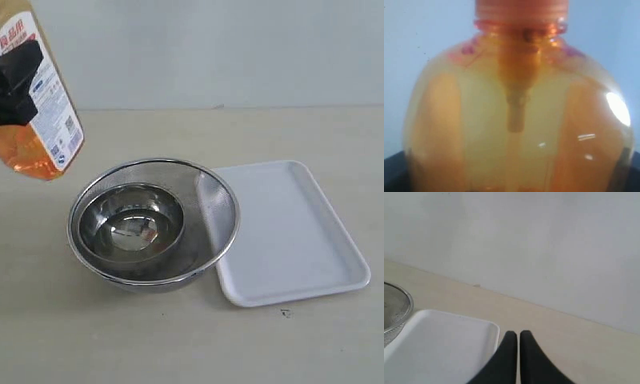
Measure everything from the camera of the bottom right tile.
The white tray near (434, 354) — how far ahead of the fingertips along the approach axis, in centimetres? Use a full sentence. Along where the gripper points, the separation between its tips and the white tray near (434, 354) is 23.3 cm.
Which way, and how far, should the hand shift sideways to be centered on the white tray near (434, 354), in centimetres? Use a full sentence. The left/right displacement of the white tray near (434, 354) relative to the tool tip is 15.5 cm left.
